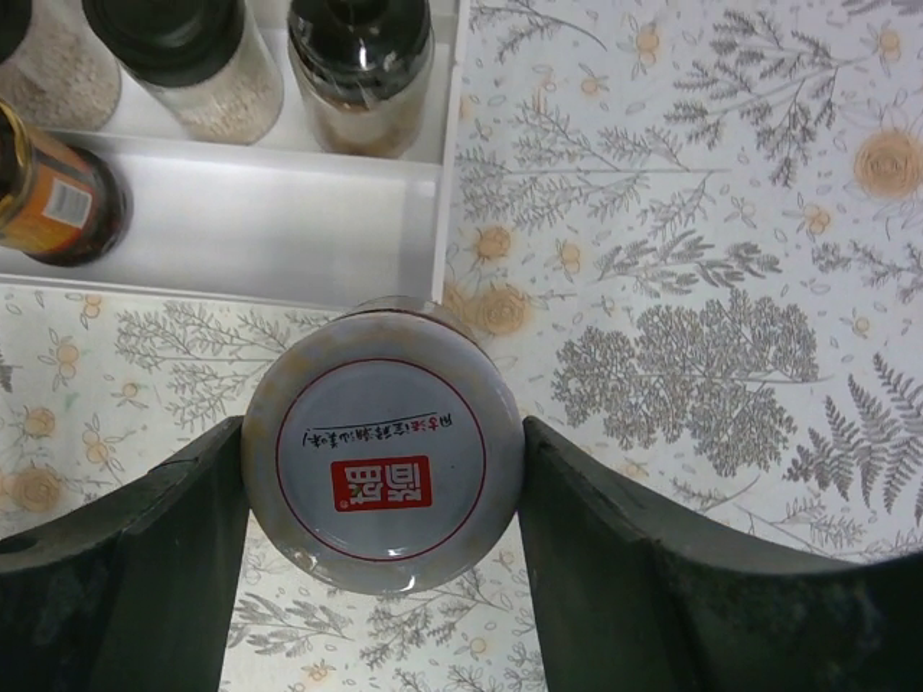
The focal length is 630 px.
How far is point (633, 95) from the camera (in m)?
0.357
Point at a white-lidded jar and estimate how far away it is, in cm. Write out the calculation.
Location: (382, 438)
Edges: (310, 336), (457, 574)
Size in pixels = √((457 - 310)² + (574 - 336)²) = 280 px
Real size ≈ 6.1 cm
Distance from the camera = focal length · real size / size in pixels = 630 · 6.1 / 280 = 13.7 cm
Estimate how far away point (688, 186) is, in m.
0.358
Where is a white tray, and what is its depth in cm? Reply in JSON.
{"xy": [276, 222], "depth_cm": 35.9}
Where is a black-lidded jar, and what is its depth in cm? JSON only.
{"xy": [361, 46], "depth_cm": 24.3}
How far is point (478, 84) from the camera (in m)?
0.359
